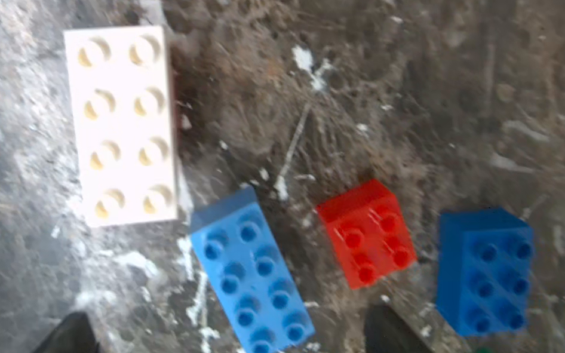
Could you estimate how far the spot at pixel [552, 90] is from the camera?
(A) 10.9 centimeters
(B) 20.4 centimeters
Answer:
B
depth check: the spot at pixel [112, 90] beyond the spot at pixel [201, 251]?
(A) No
(B) Yes
Answer:
A
I'd like the distance from the camera to the spot at pixel [170, 262].
(A) 19.1 centimeters
(B) 12.5 centimeters
Answer:
A
Less than 7.8 centimeters from the camera: is that where the spot at pixel [0, 182] is?
(A) Yes
(B) No
Answer:
B
What's the distance from my viewpoint to the spot at pixel [373, 294]?
(A) 22.0 centimeters
(B) 13.4 centimeters
Answer:
A
How much distance separates the camera from the spot at pixel [357, 25]?
(A) 17.4 centimeters
(B) 8.7 centimeters
Answer:
A
